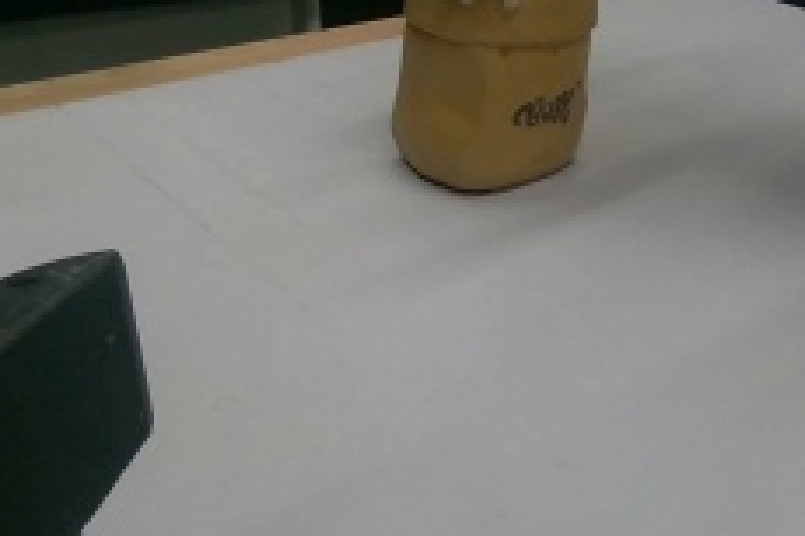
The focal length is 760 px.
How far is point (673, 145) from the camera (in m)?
0.368
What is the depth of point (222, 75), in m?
0.409
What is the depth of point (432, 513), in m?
0.180
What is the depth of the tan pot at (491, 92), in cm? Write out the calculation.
Real size ≈ 7.1 cm
Opposite edges: (481, 192), (501, 3)
Size in pixels = √((501 − 481)² + (192 − 3)²) = 190 px
Depth = focal length × real size ÷ size in pixels = 760 × 7.1 ÷ 190 = 28.4 cm
